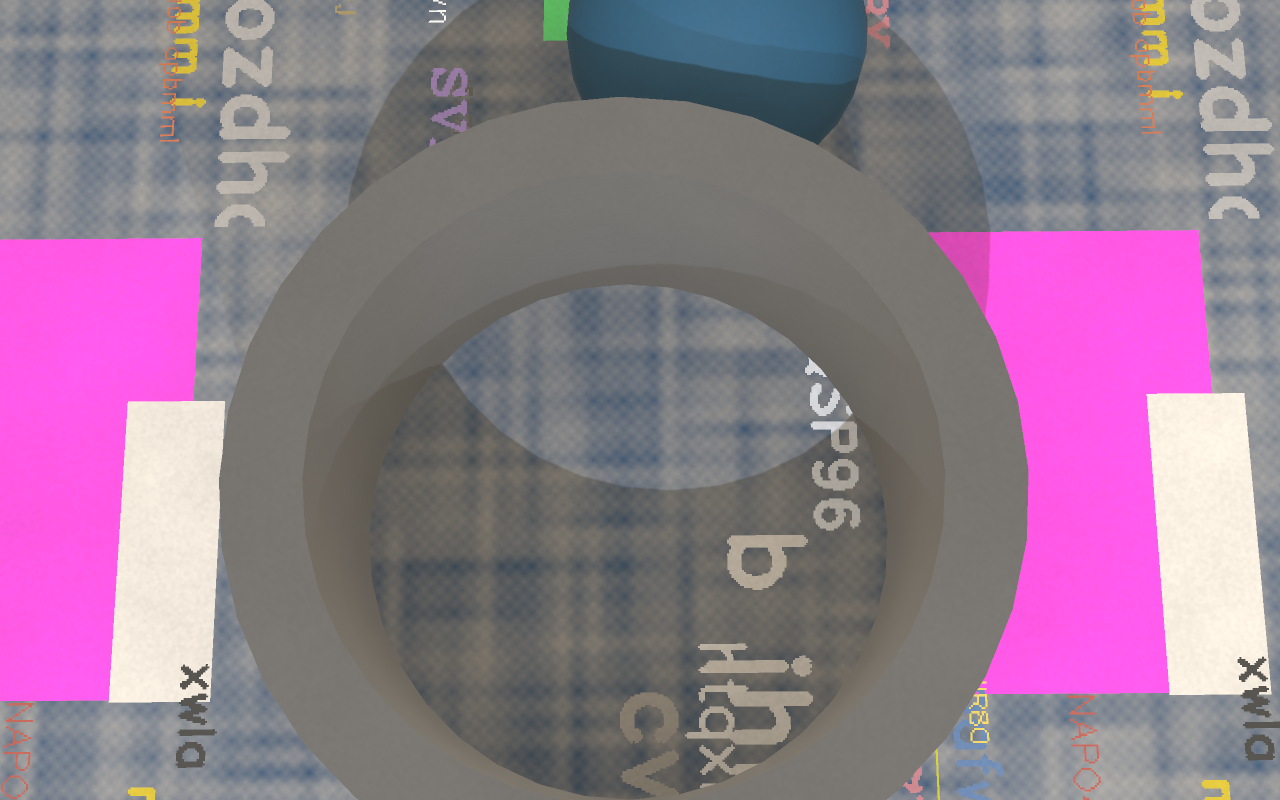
From this vantage point, how far off is the spot at (1210, 58)?

0.258 m

which one closer to camera, the spot at (371, 35) or the spot at (994, 353)?

the spot at (994, 353)

What depth would a depth sensor at the camera report for the spot at (488, 266)?

0.224 m

